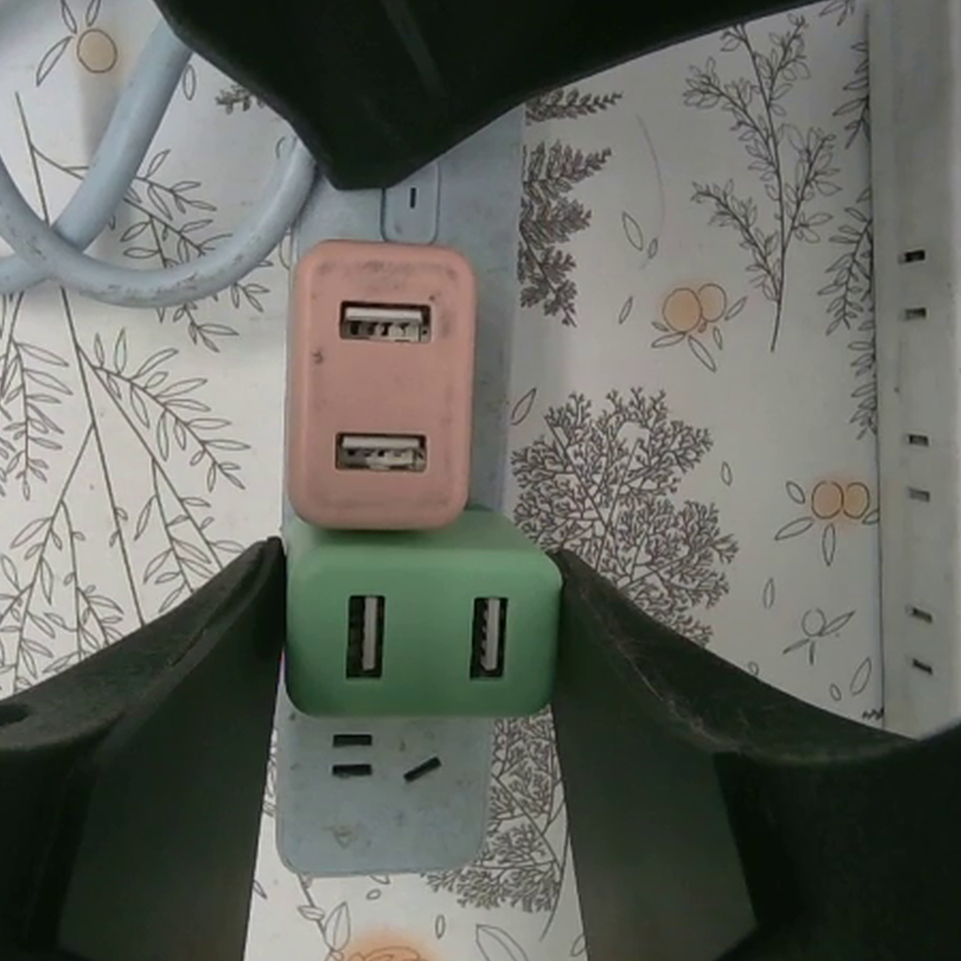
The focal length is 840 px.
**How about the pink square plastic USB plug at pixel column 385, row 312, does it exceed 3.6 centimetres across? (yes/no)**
no

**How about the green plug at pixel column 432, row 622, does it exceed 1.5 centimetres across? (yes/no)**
yes

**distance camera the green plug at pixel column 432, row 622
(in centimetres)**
11.9 centimetres

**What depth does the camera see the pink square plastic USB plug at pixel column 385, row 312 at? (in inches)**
4.5 inches

